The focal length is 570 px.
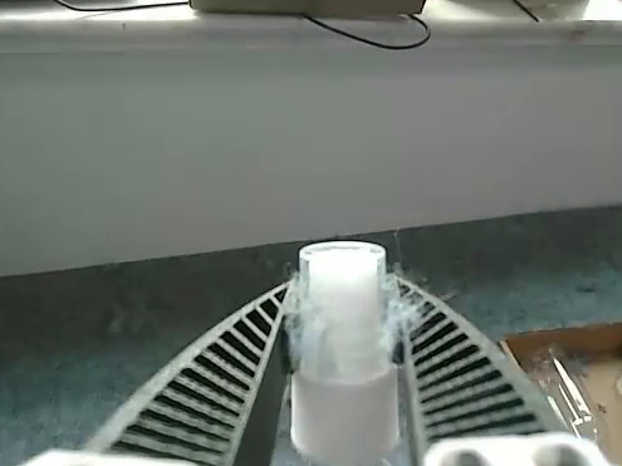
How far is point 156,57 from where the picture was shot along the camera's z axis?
1.525 ft

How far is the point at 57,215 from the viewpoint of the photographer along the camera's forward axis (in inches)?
21.41

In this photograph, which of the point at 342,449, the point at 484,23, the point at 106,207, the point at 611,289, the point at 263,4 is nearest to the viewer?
the point at 342,449

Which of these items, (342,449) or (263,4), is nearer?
(342,449)

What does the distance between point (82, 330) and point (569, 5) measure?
1.858ft

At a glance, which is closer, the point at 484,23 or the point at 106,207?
the point at 484,23

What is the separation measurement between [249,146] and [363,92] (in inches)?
4.82

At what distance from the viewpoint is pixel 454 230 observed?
2.254 ft

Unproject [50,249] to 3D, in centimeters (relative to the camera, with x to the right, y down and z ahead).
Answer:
(-25.6, 1.6, 56.9)

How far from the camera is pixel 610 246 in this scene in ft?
2.262

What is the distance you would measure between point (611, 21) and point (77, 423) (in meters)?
0.597

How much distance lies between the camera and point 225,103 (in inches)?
20.16

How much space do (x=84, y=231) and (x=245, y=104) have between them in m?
0.205

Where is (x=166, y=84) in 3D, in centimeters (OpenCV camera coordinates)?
(-12.3, -12.7, 48.5)

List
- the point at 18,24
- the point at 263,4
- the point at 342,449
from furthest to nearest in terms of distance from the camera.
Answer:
the point at 263,4, the point at 18,24, the point at 342,449

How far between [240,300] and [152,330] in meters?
0.088

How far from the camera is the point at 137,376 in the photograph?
50.1cm

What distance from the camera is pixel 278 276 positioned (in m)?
0.607

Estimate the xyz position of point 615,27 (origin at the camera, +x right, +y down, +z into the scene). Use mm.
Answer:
(295, -200, 539)

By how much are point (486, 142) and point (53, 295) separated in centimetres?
47.9

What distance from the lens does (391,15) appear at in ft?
1.545

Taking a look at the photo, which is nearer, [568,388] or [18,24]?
[18,24]

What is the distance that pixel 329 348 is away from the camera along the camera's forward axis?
4.75 inches
